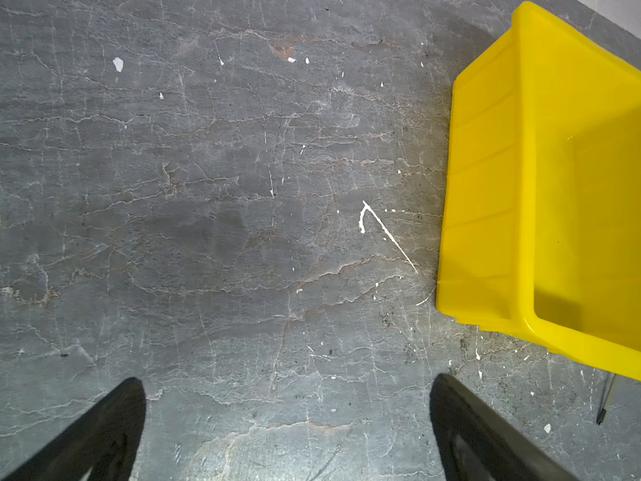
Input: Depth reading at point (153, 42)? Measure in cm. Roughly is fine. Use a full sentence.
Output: The range from the camera to point (153, 42) is 20 cm.
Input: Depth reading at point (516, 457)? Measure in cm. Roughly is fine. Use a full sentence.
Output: The range from the camera to point (516, 457) is 7 cm.
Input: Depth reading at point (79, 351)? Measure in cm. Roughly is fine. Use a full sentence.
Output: The range from the camera to point (79, 351) is 15 cm.
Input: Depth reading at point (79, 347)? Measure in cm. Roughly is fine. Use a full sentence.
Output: The range from the camera to point (79, 347) is 15 cm.
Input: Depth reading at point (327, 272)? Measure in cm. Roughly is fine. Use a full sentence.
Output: The range from the camera to point (327, 272) is 22 cm.
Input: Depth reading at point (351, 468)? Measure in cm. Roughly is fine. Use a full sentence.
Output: The range from the camera to point (351, 468) is 20 cm.
